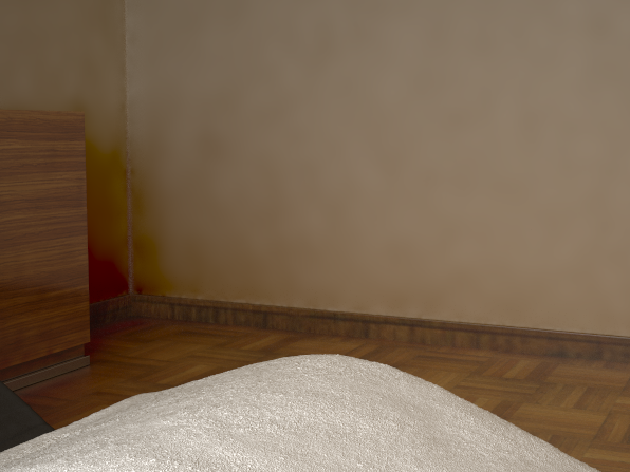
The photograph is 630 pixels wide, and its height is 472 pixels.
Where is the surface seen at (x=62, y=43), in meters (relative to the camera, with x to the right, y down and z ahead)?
(-1.00, -0.77, 3.83)

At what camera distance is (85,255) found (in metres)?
3.35

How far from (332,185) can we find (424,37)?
0.70 m

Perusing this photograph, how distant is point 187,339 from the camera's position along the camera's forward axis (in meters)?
3.80

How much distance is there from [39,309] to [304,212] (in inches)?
45.2

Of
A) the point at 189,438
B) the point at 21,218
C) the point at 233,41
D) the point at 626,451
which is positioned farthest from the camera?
the point at 233,41

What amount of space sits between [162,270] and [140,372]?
956 mm

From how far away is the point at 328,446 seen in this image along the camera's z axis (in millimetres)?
1077

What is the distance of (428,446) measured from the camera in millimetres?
1153

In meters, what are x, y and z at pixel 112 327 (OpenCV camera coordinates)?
(-0.85, 0.39, 4.04)

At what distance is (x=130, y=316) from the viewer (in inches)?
168

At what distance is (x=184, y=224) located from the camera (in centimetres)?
413

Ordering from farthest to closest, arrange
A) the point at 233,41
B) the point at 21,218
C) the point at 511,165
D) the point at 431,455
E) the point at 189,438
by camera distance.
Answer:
the point at 233,41 → the point at 511,165 → the point at 21,218 → the point at 431,455 → the point at 189,438

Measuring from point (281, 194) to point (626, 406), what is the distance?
1690 mm

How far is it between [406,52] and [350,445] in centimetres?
268

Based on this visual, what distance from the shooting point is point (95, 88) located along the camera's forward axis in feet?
13.2

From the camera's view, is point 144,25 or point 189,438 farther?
point 144,25

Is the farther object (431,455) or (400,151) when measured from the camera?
(400,151)

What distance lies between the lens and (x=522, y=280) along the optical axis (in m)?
3.47

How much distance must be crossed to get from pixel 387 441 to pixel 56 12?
122 inches

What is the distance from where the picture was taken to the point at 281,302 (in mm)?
3951

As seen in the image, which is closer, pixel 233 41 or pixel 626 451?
pixel 626 451

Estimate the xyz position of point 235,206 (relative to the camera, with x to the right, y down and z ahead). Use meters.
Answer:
(-0.33, -0.13, 4.00)
